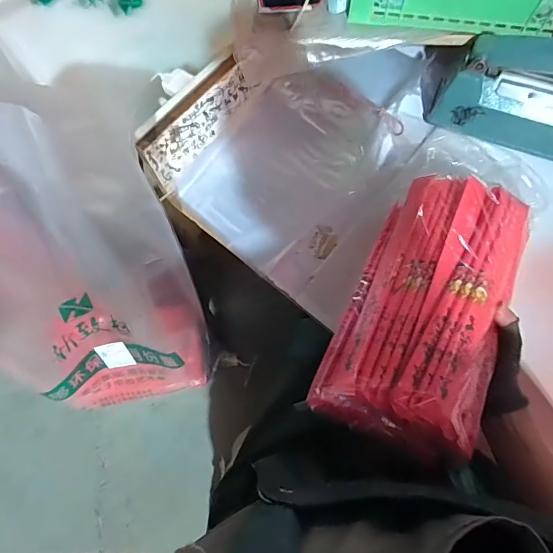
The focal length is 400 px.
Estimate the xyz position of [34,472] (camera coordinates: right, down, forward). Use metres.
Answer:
(-0.584, 0.474, 0.973)

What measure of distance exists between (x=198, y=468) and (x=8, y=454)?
1.575ft

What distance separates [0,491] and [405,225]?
111.6cm

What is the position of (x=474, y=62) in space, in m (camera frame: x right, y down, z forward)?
(0.245, -0.265, 0.497)

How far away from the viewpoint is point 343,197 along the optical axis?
567 millimetres

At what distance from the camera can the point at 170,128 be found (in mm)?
505

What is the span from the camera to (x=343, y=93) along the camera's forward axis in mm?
608

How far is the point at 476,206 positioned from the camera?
436 millimetres

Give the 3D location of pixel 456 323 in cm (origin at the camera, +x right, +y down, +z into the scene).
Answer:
(17.0, 4.4, 38.1)

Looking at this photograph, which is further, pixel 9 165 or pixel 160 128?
pixel 160 128

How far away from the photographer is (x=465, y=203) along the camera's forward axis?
443 mm

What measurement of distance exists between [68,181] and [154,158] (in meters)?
0.127

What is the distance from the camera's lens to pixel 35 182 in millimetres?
447

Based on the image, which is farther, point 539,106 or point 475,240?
point 539,106

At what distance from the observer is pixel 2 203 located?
46.2cm

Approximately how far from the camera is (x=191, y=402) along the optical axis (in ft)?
3.193

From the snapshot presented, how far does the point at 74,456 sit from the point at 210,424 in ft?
1.098

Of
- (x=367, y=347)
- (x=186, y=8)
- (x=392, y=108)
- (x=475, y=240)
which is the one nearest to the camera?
(x=367, y=347)

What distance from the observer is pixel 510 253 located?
1.402 ft

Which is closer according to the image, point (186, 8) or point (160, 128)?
point (160, 128)

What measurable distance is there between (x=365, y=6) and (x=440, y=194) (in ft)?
0.860

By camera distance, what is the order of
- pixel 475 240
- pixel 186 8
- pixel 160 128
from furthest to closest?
pixel 186 8 → pixel 160 128 → pixel 475 240

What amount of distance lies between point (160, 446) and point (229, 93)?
78.5 cm
